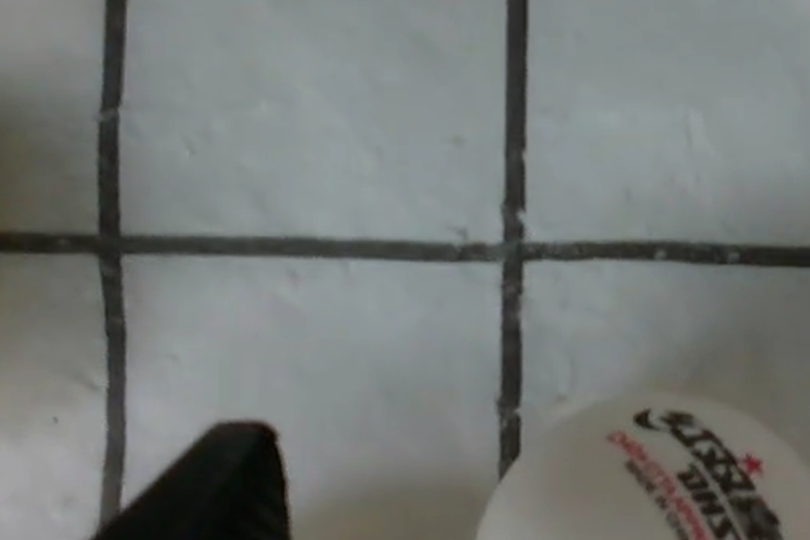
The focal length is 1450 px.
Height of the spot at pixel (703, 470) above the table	1.1 inches.
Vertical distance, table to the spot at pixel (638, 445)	1.0 inches.
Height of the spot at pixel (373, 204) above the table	0.0 inches.
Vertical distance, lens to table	6.7 inches.
